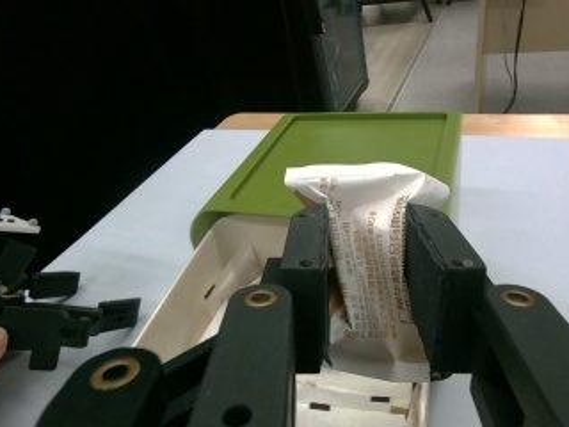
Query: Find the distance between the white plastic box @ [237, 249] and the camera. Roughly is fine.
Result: 24 centimeters
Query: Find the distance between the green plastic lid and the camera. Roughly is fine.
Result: 24 centimeters
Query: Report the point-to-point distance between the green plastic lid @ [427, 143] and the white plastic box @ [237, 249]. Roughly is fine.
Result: 14 centimeters
